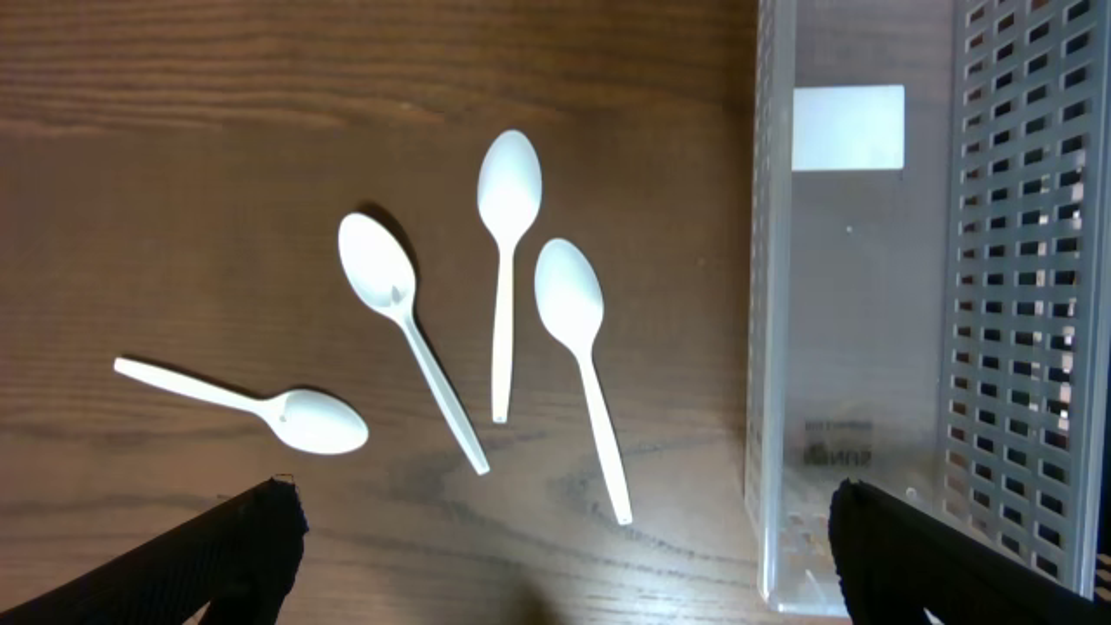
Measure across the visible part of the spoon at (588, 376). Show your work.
Real size: about 17.0 cm
Endpoints: (554, 239), (625, 524)
Apparent size = sqrt((625 - 554)^2 + (524 - 239)^2) = 294 px
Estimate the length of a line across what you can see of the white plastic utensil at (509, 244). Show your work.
Real size: about 15.6 cm
Endpoints: (509, 131), (509, 400)
Apparent size = 400 - 131 = 269 px
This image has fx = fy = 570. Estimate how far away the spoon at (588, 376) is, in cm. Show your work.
Depth = focal length * real size / apparent size = 570 * 17.0 / 294 = 33.0 cm
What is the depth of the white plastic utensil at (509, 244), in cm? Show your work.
Depth = focal length * real size / apparent size = 570 * 15.6 / 269 = 33.1 cm
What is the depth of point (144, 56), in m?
0.346
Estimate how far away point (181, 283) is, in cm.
34.9
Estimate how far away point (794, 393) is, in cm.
31.4
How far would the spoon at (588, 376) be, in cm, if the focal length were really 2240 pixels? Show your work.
Depth = focal length * real size / apparent size = 2240 * 17.0 / 294 = 129.5 cm
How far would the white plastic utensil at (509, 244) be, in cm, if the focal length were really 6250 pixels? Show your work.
Depth = focal length * real size / apparent size = 6250 * 15.6 / 269 = 362.5 cm
